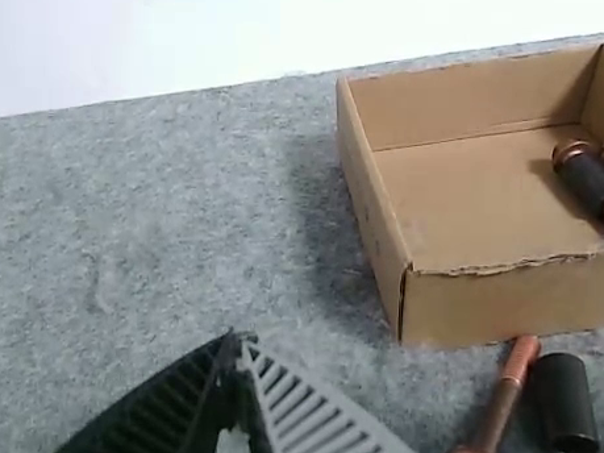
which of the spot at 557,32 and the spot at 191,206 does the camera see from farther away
spot at 557,32

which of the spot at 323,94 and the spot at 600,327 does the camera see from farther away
spot at 323,94

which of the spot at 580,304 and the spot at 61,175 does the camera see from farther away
spot at 61,175

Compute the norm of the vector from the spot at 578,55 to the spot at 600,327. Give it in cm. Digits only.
16.2

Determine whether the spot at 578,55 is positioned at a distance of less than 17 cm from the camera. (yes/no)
No.

